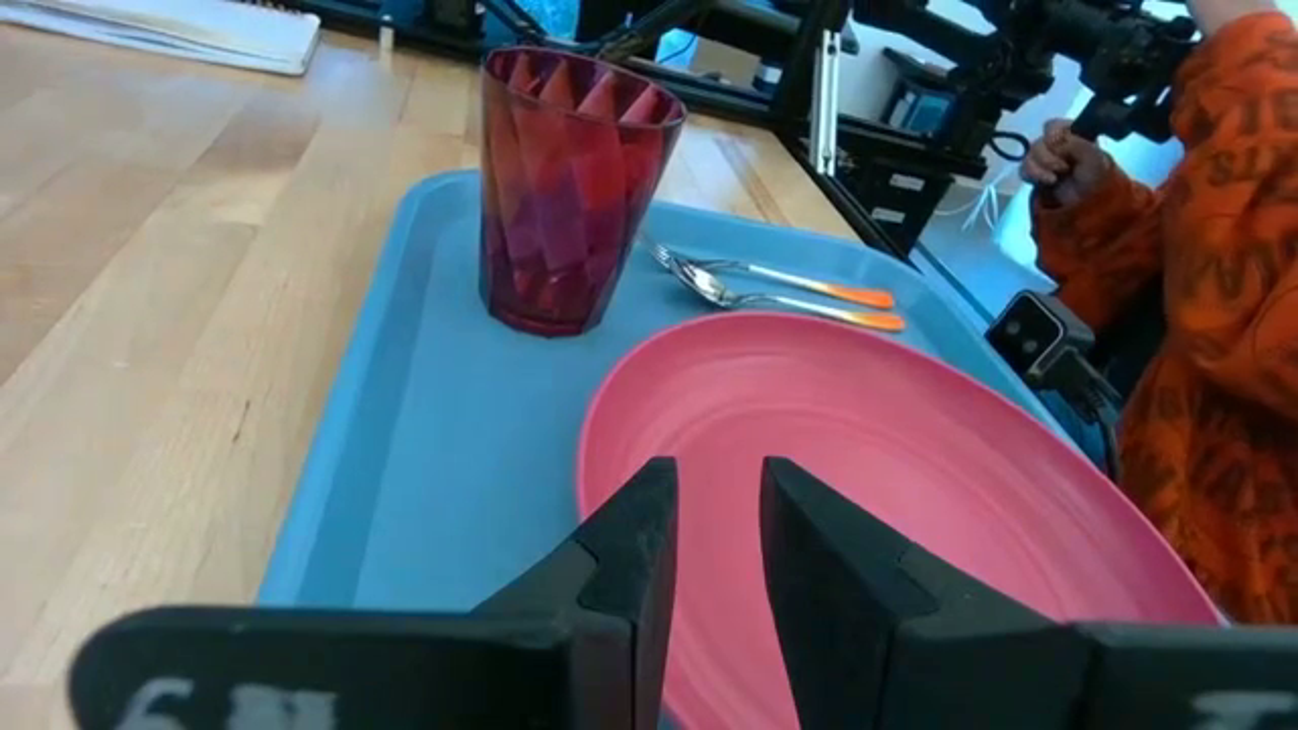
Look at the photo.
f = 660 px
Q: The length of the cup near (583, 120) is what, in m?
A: 0.13 m.
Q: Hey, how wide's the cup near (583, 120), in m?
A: 0.07 m.
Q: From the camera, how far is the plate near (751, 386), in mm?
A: 331 mm.
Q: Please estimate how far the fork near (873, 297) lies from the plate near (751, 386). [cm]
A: 18 cm.
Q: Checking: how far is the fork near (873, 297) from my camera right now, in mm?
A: 460 mm.
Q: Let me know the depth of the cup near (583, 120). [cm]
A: 26 cm.
